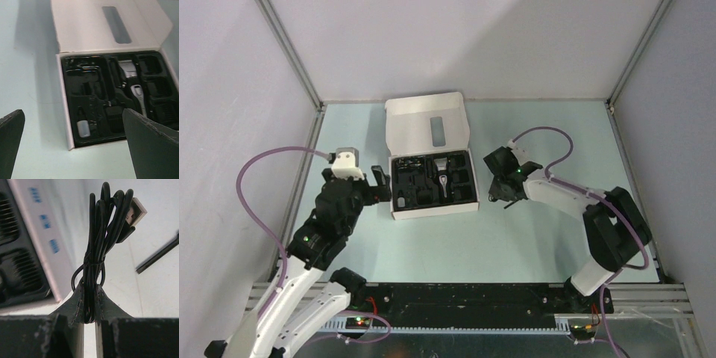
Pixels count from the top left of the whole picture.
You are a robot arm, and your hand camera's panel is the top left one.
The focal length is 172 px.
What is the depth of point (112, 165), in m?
0.361
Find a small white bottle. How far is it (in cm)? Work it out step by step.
Pixel: (83, 128)
Edges: (79, 110), (85, 137)
Apparent size = √((85 − 79)² + (137 − 110)²) = 28 px
Physical size ≈ 5.5 cm
Depth = focal length × physical size / apparent size = 172 × 5.5 / 28 = 33.8 cm
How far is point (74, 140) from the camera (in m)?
0.319
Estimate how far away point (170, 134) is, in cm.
8.8
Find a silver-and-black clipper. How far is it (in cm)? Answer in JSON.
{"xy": [134, 81], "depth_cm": 39.6}
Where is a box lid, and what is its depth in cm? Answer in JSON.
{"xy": [84, 27], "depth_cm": 43.9}
